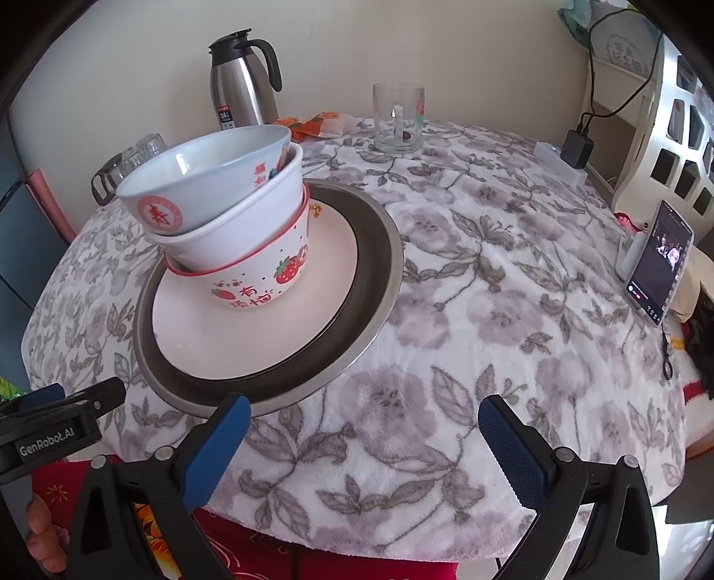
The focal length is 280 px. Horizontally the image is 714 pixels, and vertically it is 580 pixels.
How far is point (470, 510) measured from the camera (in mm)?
142

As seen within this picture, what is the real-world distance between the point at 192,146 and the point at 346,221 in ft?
0.46

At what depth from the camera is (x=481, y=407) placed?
0.10m

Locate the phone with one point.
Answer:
(659, 263)

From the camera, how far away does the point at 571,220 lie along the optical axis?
28.7 cm

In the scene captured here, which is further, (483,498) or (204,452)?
(483,498)

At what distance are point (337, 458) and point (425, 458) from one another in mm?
61

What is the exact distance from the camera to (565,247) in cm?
25.8

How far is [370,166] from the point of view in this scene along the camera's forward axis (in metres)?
0.36

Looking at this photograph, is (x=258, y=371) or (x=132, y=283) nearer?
(x=258, y=371)

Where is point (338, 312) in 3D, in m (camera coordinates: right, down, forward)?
(-0.014, -0.002, 0.164)

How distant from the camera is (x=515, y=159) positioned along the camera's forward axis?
378 mm

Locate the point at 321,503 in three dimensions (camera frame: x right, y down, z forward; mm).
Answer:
(-28, 129, 155)

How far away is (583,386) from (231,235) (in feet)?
0.94

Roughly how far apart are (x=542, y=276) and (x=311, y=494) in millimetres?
288

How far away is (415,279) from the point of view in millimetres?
248

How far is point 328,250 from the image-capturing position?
0.21 meters
